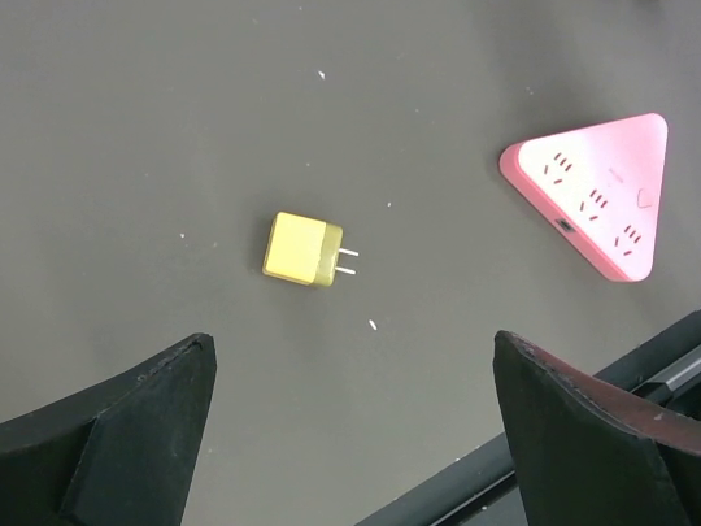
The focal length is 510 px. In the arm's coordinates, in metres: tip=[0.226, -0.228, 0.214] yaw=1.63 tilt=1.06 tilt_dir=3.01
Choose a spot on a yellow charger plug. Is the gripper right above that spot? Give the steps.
Yellow charger plug: pixel (304, 246)
Spot straight below the gripper: (259, 353)
Gap right in the picture ≈ 0.022 m
Gap up in the picture ≈ 0.068 m
Picture right, in the arm's axes = (cos(yaw), sin(yaw)) = (cos(1.63), sin(1.63)) = (-0.059, 0.998)
Picture up, in the arm's axes = (-sin(yaw), cos(yaw)) = (-0.998, -0.059)
Move = gap right × picture right + gap up × picture up = 0.022 × (-0.059, 0.998) + 0.068 × (-0.998, -0.059) = (-0.069, 0.018) m
Target = tip + move = (0.226, -0.228) + (-0.069, 0.018) = (0.157, -0.210) m
Distance to move = √((-0.069)² + 0.018²) = 0.071 m
Lined up (within 0.02 m)? 0.071 ≥ 0.02, so no
